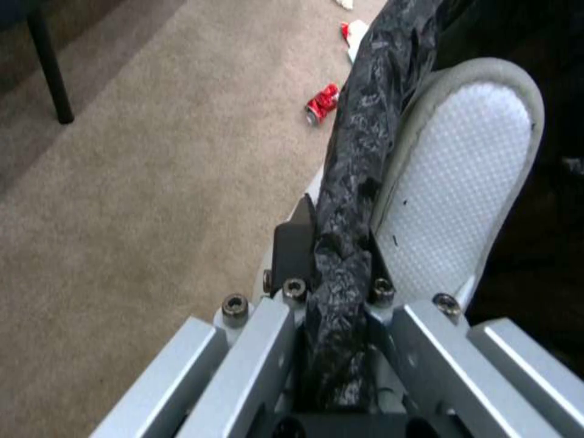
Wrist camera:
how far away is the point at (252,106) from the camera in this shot 0.727 m.
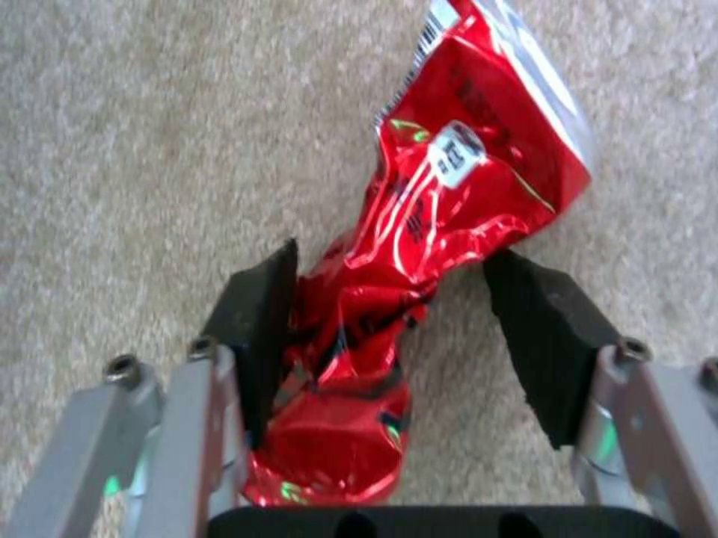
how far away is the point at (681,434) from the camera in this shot 0.060 m.
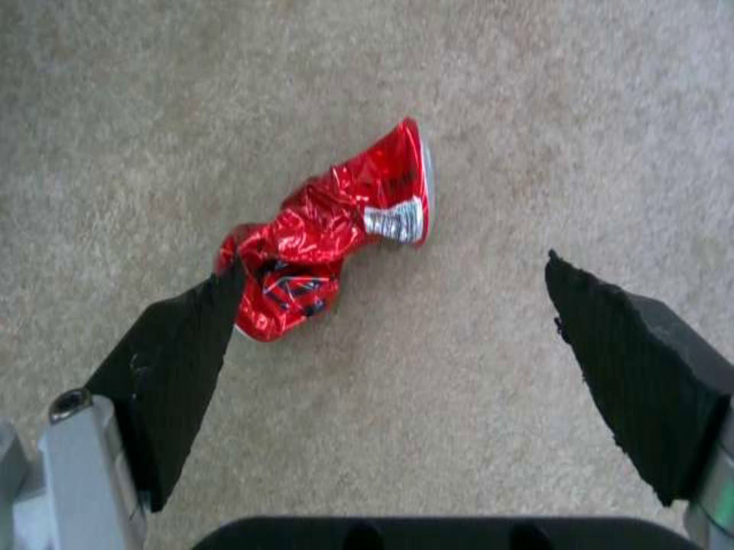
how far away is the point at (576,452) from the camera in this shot 0.214 m.
